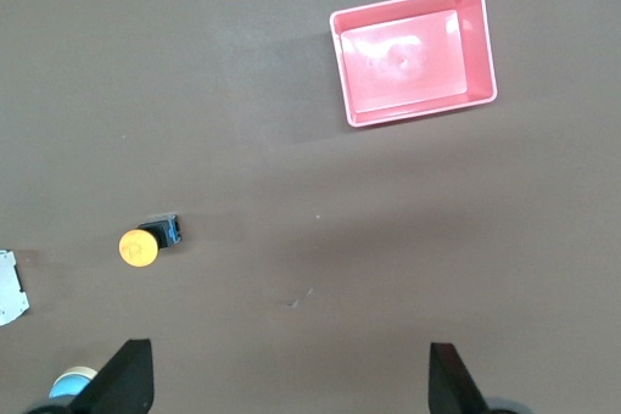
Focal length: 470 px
breadth of the yellow cap ... 1.5 inches.
